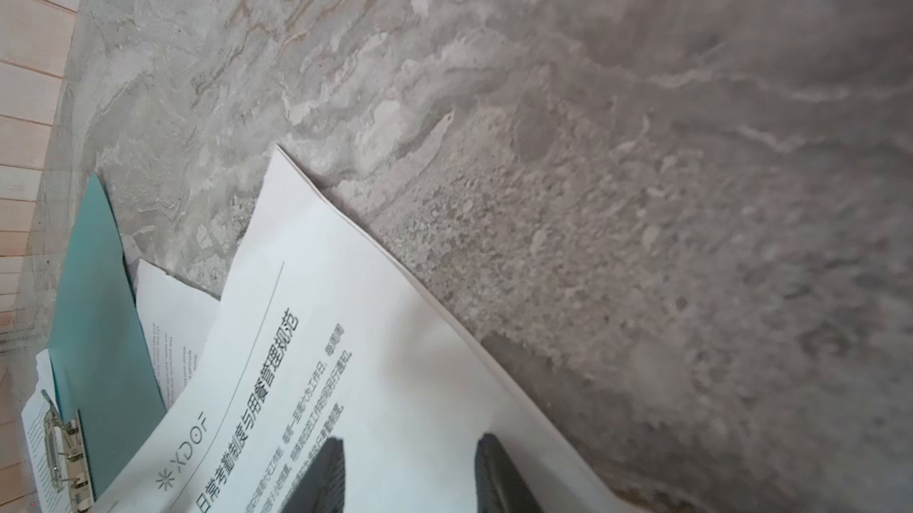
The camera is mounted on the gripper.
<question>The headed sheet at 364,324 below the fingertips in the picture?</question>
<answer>no</answer>
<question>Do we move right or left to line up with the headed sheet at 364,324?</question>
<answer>left</answer>
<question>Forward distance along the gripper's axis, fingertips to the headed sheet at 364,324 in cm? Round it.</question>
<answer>approx. 3 cm</answer>
